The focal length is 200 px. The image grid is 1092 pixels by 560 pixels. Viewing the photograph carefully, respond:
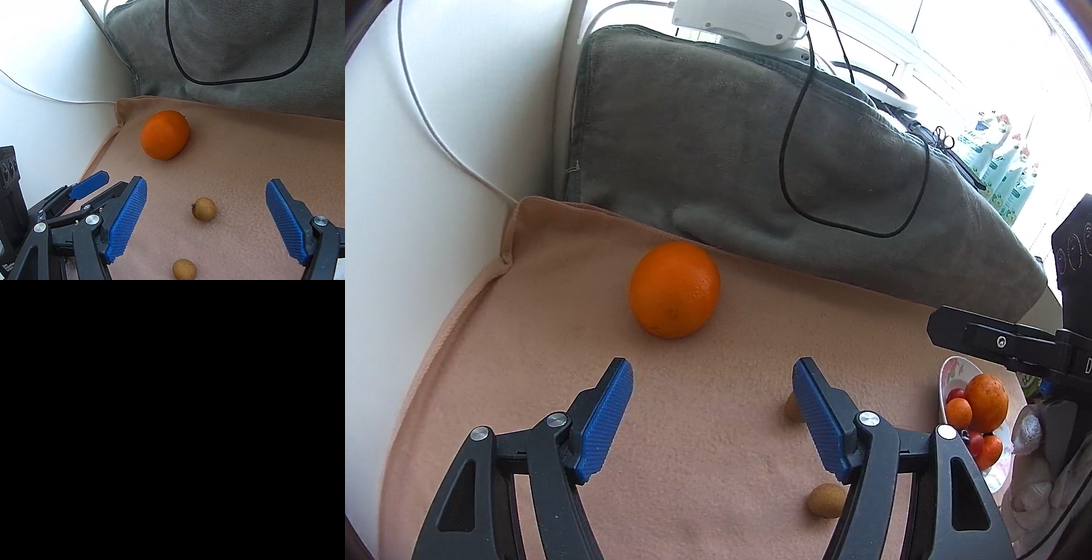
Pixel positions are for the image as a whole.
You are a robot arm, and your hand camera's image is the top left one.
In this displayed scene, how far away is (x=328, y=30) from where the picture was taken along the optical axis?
4.05 inches

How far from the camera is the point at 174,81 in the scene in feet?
1.091

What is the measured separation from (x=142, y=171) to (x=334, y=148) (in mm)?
268

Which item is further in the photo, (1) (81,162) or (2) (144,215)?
(1) (81,162)

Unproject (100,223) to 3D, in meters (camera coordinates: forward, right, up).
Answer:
(0.075, -0.032, -0.035)

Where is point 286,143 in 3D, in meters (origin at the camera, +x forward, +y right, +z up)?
(0.203, 0.133, -0.006)

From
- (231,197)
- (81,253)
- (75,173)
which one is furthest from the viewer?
(75,173)

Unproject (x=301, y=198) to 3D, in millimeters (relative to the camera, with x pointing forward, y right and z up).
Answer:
(161, 127, -62)

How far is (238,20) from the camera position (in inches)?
5.93

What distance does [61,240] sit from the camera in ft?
0.225

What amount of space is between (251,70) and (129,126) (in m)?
0.265

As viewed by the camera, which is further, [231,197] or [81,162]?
[81,162]

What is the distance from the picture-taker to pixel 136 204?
0.102 meters

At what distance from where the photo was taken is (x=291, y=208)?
2.93 inches

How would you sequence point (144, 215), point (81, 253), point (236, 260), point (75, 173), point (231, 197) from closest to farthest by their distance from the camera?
point (81, 253) < point (236, 260) < point (231, 197) < point (144, 215) < point (75, 173)

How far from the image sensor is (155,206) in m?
0.255

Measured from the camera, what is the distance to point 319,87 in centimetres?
14.0

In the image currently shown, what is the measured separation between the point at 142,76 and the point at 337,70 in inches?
12.79

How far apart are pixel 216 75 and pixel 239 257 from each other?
8.55 inches

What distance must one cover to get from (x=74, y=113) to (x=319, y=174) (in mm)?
392

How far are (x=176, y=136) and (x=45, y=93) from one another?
0.244 metres

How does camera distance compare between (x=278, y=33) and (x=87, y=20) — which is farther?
(x=87, y=20)

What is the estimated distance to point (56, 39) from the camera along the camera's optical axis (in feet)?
0.896
